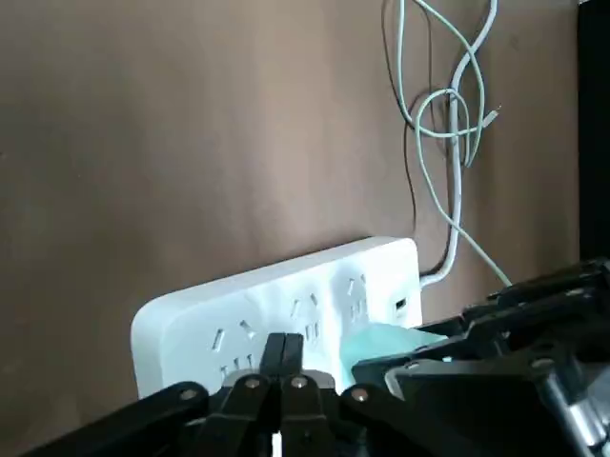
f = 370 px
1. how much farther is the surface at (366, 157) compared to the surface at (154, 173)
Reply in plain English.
Around 109mm deeper.
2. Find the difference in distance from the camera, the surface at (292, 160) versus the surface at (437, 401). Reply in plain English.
Estimated 70mm.
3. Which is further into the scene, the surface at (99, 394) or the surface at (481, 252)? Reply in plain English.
the surface at (481, 252)
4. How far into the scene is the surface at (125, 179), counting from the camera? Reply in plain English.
Looks like 142mm.
